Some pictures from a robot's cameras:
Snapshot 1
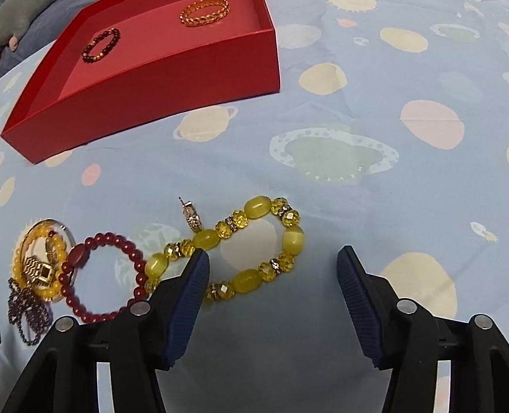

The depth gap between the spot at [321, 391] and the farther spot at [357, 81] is 0.07 m.
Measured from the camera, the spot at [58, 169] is 0.19 m away.
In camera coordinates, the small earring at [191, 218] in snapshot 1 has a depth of 0.14 m.
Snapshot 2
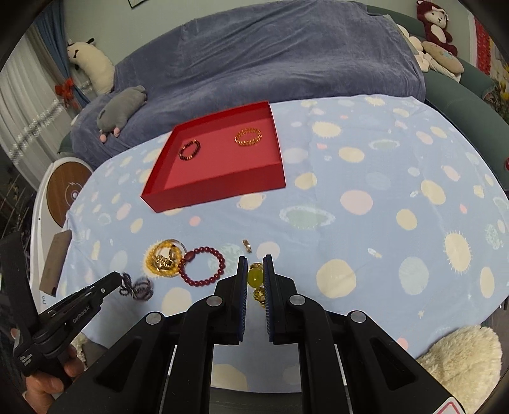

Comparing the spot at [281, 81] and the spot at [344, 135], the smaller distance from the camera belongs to the spot at [344, 135].
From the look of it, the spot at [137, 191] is 0.40 m from the camera.
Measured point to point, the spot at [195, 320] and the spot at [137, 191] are 0.43 m apart.
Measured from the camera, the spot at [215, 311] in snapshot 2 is 0.07 m away.
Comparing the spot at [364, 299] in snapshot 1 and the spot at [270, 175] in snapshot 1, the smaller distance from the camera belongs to the spot at [364, 299] in snapshot 1.
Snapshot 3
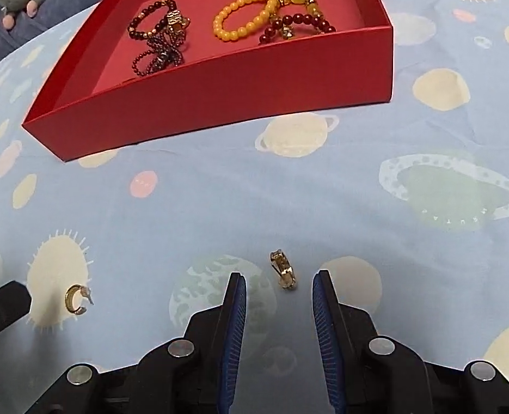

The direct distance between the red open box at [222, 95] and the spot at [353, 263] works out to 0.11 m.
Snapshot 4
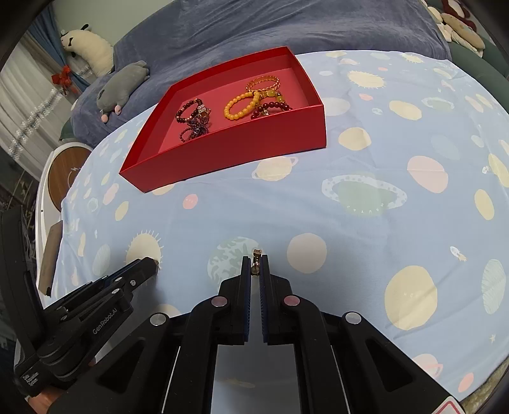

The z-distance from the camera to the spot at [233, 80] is 0.31 m.
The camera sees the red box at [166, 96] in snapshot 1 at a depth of 0.16 m.
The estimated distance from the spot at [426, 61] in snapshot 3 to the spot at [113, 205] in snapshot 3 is 0.21 m.
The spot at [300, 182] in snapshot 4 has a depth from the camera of 0.17 m.
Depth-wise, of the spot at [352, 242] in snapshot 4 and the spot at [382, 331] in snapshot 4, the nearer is the spot at [382, 331] in snapshot 4.
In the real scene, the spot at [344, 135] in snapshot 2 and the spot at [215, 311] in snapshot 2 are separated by 0.38 m, point to point.
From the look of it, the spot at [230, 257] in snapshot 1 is 0.14 m from the camera.
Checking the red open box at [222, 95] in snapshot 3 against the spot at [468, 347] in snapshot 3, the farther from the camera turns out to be the red open box at [222, 95] in snapshot 3.
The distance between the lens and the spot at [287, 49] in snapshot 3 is 0.14 m.
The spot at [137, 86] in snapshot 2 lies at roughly 1.00 m from the camera.
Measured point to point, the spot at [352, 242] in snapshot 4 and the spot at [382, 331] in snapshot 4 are 0.07 m apart.
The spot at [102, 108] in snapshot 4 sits 0.77 m from the camera.
